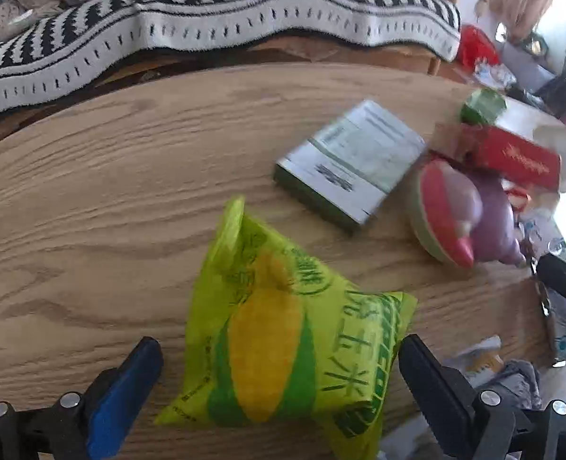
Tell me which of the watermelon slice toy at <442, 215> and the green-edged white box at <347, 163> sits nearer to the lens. the watermelon slice toy
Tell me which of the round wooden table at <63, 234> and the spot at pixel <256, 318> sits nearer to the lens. the spot at pixel <256, 318>
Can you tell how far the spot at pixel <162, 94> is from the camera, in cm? 22 centimetres
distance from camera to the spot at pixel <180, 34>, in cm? 56 centimetres
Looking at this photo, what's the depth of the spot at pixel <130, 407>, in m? 0.08 metres
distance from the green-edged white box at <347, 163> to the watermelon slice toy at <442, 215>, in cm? 6 centimetres
